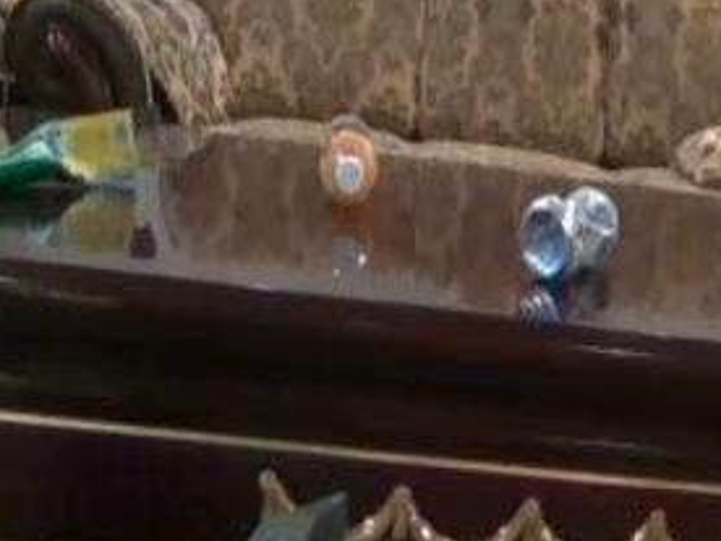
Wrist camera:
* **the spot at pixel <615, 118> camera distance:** 2331 millimeters
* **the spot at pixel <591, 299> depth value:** 720 millimeters
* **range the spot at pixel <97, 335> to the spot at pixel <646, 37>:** 1977 millimeters
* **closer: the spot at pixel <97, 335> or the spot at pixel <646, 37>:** the spot at pixel <97, 335>
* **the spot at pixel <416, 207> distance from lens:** 989 millimeters
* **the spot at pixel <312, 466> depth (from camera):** 724 millimeters
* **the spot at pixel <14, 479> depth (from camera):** 758 millimeters
